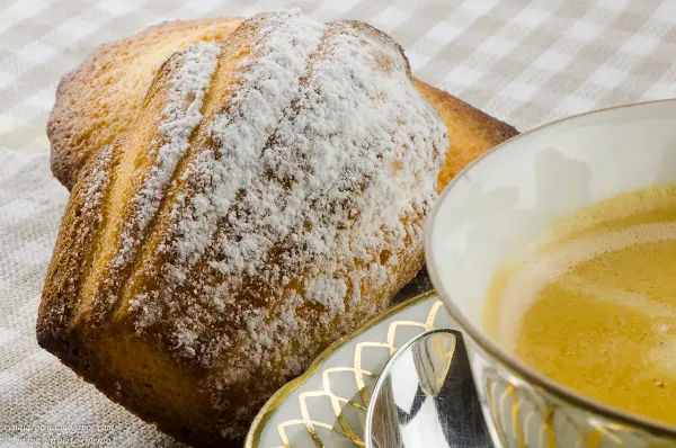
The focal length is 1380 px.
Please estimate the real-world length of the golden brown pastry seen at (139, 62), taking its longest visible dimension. 7.5 cm
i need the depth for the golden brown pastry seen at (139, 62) 23.0 cm
